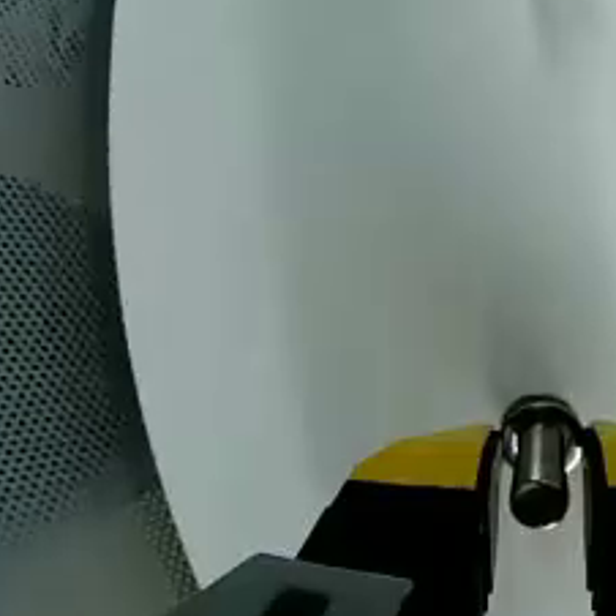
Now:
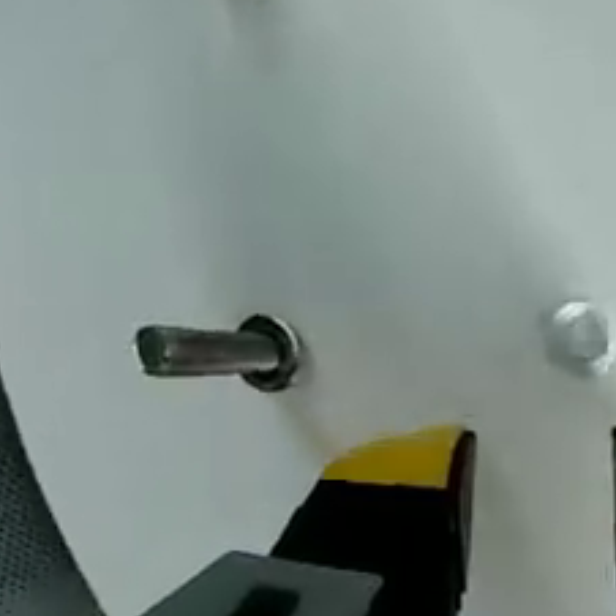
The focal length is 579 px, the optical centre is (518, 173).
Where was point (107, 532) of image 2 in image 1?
[247, 541]
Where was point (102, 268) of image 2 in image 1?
[314, 269]
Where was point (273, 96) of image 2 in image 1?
[582, 136]
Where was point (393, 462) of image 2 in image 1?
on the gripper
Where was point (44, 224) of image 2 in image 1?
[231, 189]
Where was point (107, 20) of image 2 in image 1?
out of view
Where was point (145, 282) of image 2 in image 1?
[376, 302]
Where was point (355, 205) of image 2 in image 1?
out of view
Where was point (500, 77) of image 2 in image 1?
out of view
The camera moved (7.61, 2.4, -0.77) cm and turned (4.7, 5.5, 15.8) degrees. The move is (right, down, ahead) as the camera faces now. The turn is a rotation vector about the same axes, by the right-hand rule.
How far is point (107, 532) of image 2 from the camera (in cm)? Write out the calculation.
Match in image 1: (247, 541)
Lens distortion: too large to triangulate
Depth: about 12.6 cm
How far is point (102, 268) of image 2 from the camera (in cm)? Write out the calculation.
Match in image 1: (314, 269)
Lens distortion: too large to triangulate
Depth: about 15.1 cm
